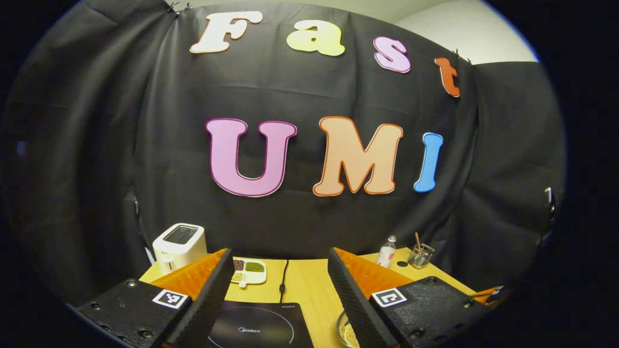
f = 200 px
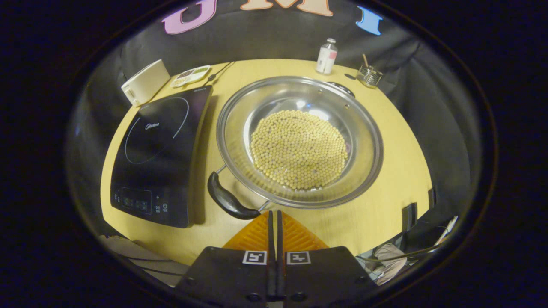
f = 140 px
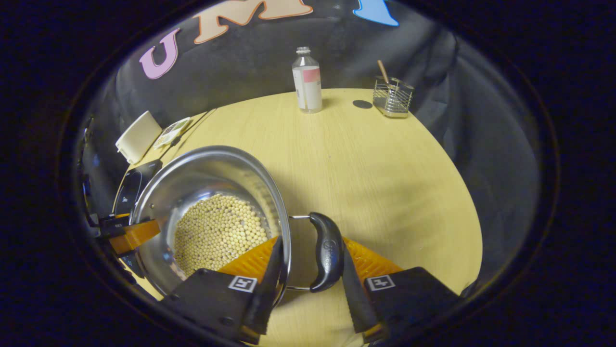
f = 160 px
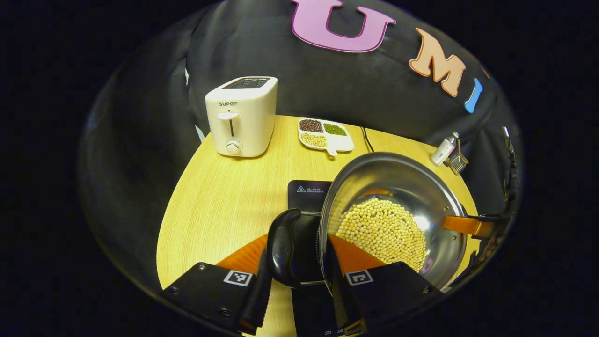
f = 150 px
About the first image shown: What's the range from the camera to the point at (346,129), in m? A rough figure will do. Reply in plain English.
By my estimate, the point at (346,129) is 0.64 m from the camera.
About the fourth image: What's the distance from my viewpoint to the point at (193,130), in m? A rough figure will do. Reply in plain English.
The z-distance from the camera to the point at (193,130) is 0.43 m.
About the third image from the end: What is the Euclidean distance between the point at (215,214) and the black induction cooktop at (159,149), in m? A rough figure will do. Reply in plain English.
The straight-line distance between the point at (215,214) and the black induction cooktop at (159,149) is 0.17 m.
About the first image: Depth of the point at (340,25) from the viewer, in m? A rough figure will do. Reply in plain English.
The distance from the camera to the point at (340,25) is 0.58 m.
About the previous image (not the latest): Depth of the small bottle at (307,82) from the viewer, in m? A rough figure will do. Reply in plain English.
The range from the camera to the small bottle at (307,82) is 0.28 m.
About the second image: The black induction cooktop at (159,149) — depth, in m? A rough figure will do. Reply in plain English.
Looking through the camera, the black induction cooktop at (159,149) is about 0.19 m away.
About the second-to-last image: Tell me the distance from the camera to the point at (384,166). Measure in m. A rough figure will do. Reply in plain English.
The point at (384,166) has a depth from the camera of 0.24 m.
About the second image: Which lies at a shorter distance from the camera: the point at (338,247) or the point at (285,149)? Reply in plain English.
Between the point at (338,247) and the point at (285,149), the one that comes first in depth is the point at (338,247).
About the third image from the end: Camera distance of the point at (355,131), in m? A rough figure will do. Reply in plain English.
The point at (355,131) has a depth from the camera of 0.24 m.
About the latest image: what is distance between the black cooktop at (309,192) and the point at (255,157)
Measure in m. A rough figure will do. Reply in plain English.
The vector from the black cooktop at (309,192) to the point at (255,157) has a length of 0.15 m.
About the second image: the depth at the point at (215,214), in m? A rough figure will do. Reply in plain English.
Seen from the camera, the point at (215,214) lies at a depth of 0.20 m.
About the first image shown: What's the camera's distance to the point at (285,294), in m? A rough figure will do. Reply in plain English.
The z-distance from the camera to the point at (285,294) is 0.48 m.
